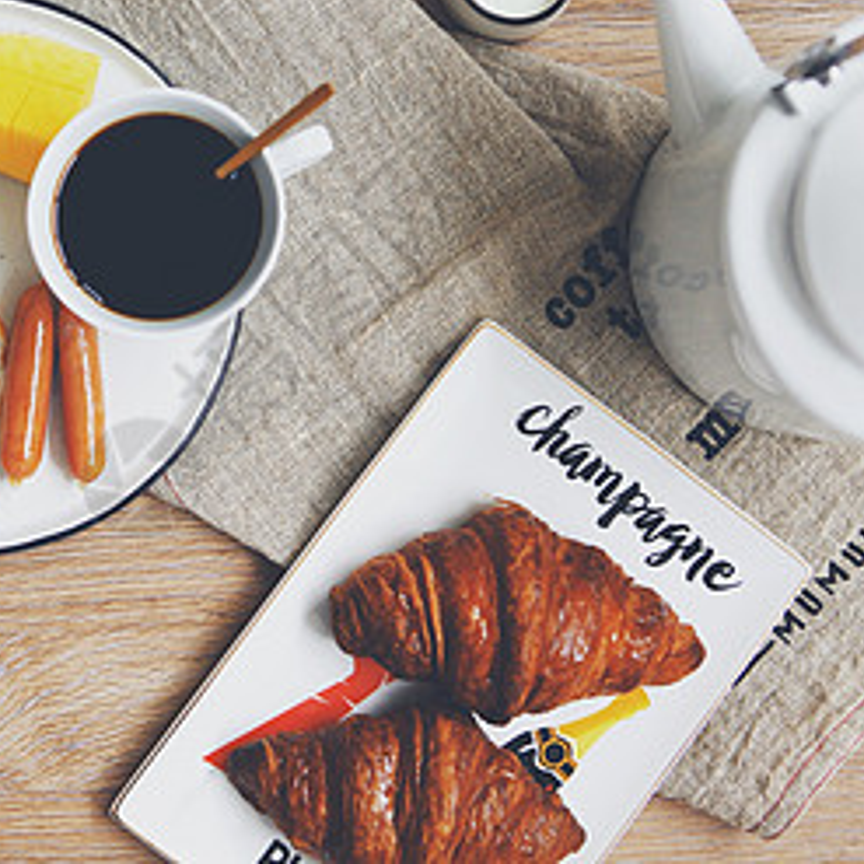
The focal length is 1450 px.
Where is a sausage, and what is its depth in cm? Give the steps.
Location: (26, 383)
Edges: (19, 480), (40, 281)
Size in pixels = √((40 - 19)² + (480 - 281)²) = 200 px
Real size ≈ 8.3 cm
Distance = focal length × real size / size in pixels = 1450 × 8.3 / 200 = 60.2 cm
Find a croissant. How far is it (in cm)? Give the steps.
Location: (512, 617)
Edges: (330, 596), (701, 645)
Size in pixels = √((701 - 330)² + (645 - 596)²) = 374 px
Real size ≈ 15.8 cm
Distance = focal length × real size / size in pixels = 1450 × 15.8 / 374 = 61.3 cm
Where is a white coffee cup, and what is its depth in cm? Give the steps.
Location: (141, 113)
Edges: (33, 250), (330, 148)
Size in pixels = √((330 - 33)² + (250 - 148)²) = 314 px
Real size ≈ 12.3 cm
Distance = focal length × real size / size in pixels = 1450 × 12.3 / 314 = 56.8 cm
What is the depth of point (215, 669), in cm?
63.2
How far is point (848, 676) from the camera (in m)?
0.659
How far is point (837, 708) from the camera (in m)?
0.658
